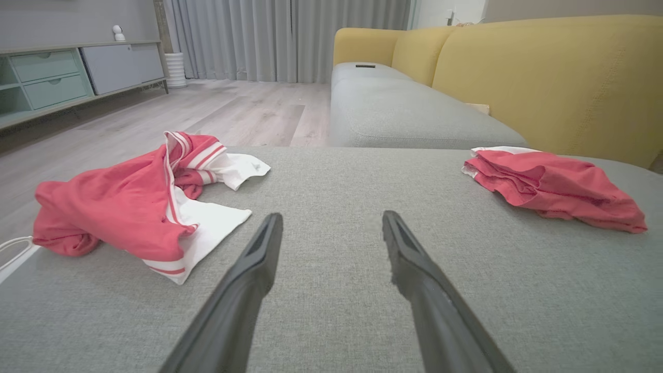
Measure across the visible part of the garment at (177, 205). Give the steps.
Actual span ≈ 18.2 cm
Edges: (72, 178), (242, 222)
Span in the image = √((242 - 72)² + (222 - 178)²) = 176 px
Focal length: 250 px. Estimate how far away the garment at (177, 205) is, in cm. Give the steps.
Distance from the camera = focal length · actual span / span in the image = 250 · 18.2 / 176 = 25.9 cm
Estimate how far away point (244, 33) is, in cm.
333.4
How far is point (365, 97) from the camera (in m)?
1.006
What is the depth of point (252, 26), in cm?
329.9
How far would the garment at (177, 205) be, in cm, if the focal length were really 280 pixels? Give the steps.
Distance from the camera = focal length · actual span / span in the image = 280 · 18.2 / 176 = 29.0 cm
